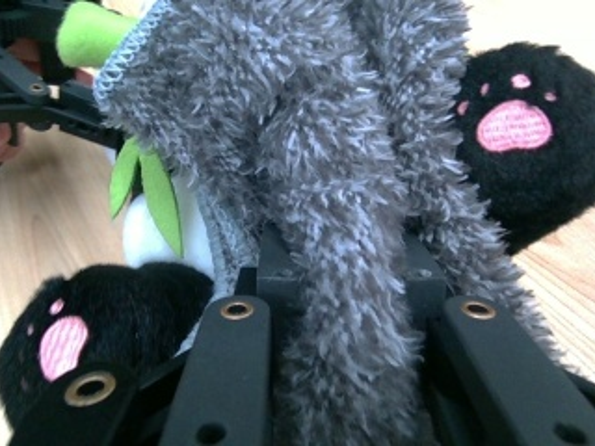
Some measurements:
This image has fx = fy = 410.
Prompt: Need the closer of the surface at column 439, row 417 and the surface at column 547, row 294 to the camera. Tell me briefly.
Response: Looks like the surface at column 439, row 417.

Prompt: What is the depth value of the surface at column 575, row 287? Give it in metres. Tell me briefly.
Response: 0.183 m, roughly.

Prompt: what is distance of the surface at column 170, row 47 to the camera
Give it in metres. Tell me briefly.
Response: The camera is 0.091 m from the surface at column 170, row 47.

Prompt: How far would I have to move to get from the surface at column 575, row 287 to the surface at column 333, row 108 in a straight line? Give it in metres. Tell me briefly.
Response: Around 0.165 m.

Prompt: Please tell me whether the surface at column 119, row 231 or the surface at column 333, row 108 is farther from the camera. Tell me briefly.
Response: It would be the surface at column 119, row 231.

Prompt: Tell me the distance from the viewpoint to the surface at column 374, row 162. Give it in metres. Tell me briefly.
Response: Estimated at 0.082 m.

